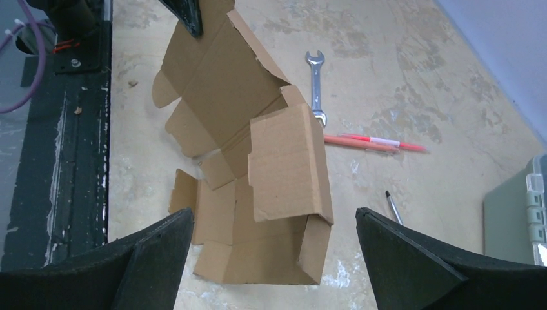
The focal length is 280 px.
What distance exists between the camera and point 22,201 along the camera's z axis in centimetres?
36.1

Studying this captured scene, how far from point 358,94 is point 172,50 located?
0.314 meters

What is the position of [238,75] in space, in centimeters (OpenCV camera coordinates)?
(-4.0, -8.4, 28.2)

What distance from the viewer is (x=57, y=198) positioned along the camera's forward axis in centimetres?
36.9

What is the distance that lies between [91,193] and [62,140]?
10.2 centimetres

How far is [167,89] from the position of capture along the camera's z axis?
38.3cm

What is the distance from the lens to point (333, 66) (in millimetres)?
525

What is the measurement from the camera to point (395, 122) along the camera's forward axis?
478 millimetres

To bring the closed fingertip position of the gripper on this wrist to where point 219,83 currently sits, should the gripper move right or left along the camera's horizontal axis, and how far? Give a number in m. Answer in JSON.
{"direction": "left", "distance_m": 0.063}

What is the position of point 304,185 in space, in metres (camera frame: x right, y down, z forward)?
(0.018, 0.018, 0.197)

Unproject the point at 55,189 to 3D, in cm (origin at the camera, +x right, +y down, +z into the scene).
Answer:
(-30.1, 4.1, 37.3)

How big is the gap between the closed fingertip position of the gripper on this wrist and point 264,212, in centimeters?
5.8

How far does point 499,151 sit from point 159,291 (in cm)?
56.0

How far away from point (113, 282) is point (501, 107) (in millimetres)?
650

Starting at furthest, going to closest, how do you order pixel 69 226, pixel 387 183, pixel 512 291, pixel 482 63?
1. pixel 482 63
2. pixel 387 183
3. pixel 69 226
4. pixel 512 291

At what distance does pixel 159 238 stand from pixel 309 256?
0.131 metres

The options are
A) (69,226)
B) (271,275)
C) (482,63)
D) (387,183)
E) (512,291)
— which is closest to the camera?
(512,291)

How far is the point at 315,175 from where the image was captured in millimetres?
196

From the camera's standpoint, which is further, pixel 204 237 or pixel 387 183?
pixel 387 183

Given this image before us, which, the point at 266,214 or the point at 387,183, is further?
the point at 387,183

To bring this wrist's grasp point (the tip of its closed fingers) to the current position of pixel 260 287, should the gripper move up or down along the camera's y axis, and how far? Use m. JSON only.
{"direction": "down", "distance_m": 0.133}

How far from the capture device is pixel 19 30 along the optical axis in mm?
490

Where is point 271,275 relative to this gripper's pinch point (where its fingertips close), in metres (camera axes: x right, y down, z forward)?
(-0.005, 0.083, 0.113)

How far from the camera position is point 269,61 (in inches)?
10.12

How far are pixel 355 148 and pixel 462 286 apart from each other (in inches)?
15.48

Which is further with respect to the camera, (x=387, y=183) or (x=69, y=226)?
(x=387, y=183)

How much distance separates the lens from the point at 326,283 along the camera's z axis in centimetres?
35.4
